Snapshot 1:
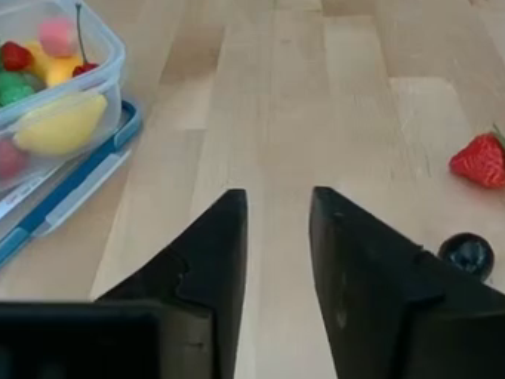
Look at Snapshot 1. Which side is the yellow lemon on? Left.
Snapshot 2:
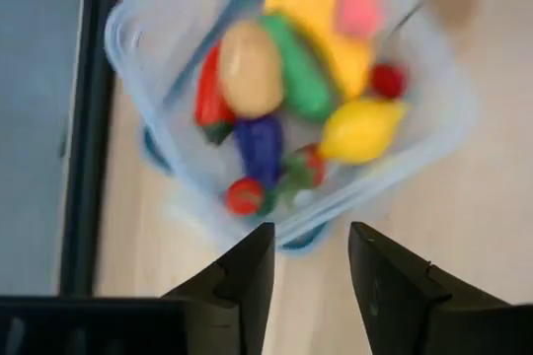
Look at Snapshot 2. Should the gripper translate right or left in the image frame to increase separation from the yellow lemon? Left.
